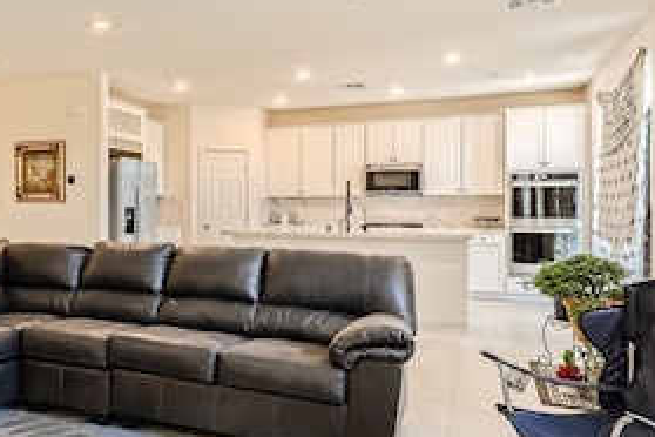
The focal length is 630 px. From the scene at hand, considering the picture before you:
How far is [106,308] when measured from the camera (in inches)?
154

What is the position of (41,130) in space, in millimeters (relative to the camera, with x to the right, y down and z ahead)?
(-3220, -998, 6518)

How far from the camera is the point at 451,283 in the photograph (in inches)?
267

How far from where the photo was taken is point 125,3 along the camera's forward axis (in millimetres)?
4240

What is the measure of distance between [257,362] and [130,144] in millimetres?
4968

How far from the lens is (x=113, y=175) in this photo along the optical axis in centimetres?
666

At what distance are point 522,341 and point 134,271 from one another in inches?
143

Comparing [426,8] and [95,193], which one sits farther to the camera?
[95,193]

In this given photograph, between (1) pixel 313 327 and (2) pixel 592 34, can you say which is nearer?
(1) pixel 313 327

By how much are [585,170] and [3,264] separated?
6827mm

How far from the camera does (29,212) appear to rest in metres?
6.57

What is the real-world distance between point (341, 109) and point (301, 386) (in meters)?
6.81

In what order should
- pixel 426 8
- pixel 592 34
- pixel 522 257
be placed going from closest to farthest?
pixel 426 8 < pixel 592 34 < pixel 522 257

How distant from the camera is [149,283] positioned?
3992 millimetres

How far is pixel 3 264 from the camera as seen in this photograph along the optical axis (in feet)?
13.6

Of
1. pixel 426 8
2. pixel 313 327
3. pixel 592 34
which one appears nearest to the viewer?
pixel 313 327

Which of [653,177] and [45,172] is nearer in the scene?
[653,177]

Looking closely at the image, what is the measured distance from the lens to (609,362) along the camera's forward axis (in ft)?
9.18

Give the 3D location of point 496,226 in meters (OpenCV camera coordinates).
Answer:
(2.05, 0.10, 9.18)

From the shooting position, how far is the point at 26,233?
6.61 m

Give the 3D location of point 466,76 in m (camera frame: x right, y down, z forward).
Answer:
(1.39, -1.57, 7.58)

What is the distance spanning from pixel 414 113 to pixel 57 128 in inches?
193

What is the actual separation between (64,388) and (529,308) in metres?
6.05
